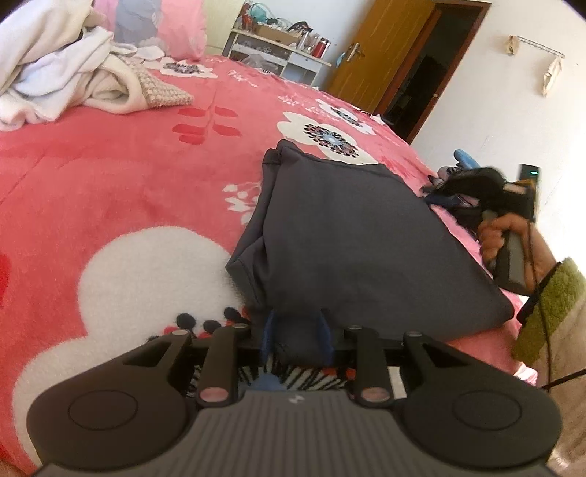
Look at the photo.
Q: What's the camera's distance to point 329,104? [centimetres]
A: 93.9
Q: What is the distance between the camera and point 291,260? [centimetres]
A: 17.5
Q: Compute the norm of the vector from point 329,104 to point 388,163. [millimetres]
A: 486
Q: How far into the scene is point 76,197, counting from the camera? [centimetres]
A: 15.3
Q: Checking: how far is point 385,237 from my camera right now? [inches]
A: 9.3
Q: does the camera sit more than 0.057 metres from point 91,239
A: yep
